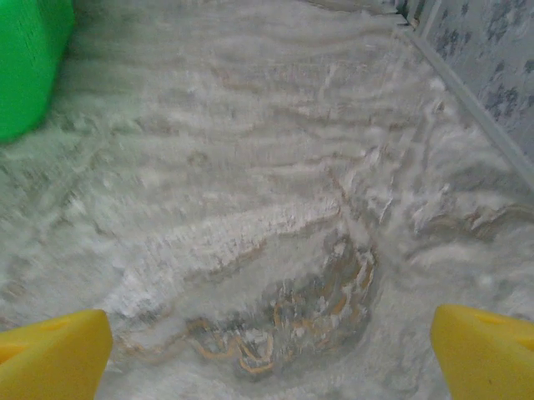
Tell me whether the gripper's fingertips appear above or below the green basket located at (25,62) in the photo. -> below
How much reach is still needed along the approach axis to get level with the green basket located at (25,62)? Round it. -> about 18 centimeters
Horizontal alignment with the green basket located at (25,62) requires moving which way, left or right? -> left
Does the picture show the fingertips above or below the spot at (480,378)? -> above
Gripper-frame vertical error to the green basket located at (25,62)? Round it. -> up by 6 centimeters
